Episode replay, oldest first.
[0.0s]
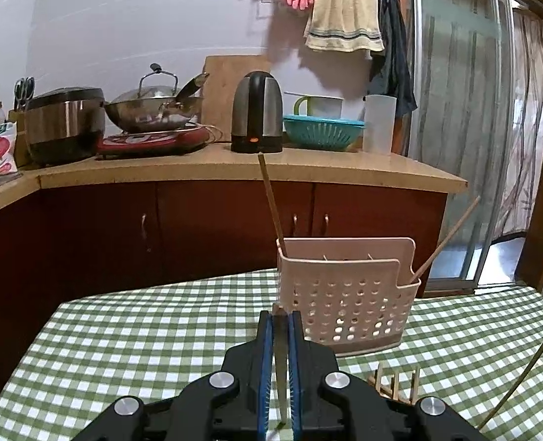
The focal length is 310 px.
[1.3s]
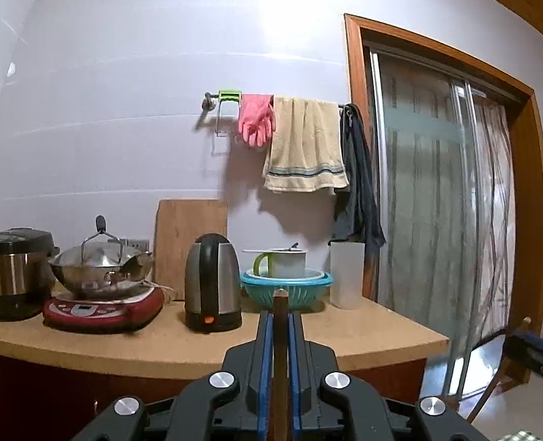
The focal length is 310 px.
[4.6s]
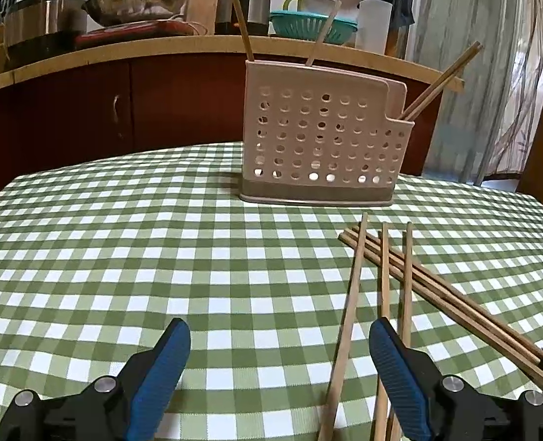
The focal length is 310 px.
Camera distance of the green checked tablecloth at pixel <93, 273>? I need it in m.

Close to 0.212 m.

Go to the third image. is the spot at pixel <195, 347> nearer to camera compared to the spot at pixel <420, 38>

yes

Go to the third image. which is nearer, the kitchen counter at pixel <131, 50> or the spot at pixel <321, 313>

The spot at pixel <321, 313> is closest.

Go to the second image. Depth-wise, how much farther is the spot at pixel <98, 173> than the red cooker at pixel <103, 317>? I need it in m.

About 0.434 m.

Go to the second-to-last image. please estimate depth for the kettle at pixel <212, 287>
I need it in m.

The camera is 0.684 m from the kettle at pixel <212, 287>.

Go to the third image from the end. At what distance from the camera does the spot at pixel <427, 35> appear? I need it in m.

Close to 1.286 m.

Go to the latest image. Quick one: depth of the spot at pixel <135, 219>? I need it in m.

0.283 m, roughly.

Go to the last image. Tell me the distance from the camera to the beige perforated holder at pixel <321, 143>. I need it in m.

The camera is 0.295 m from the beige perforated holder at pixel <321, 143>.

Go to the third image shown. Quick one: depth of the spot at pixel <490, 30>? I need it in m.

Roughly 1.136 m.

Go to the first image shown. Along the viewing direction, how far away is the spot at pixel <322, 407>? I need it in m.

It's 0.066 m away.

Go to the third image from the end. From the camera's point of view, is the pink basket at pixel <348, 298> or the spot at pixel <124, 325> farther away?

The spot at pixel <124, 325> is the farther one.

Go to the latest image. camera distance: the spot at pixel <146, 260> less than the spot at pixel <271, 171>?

yes

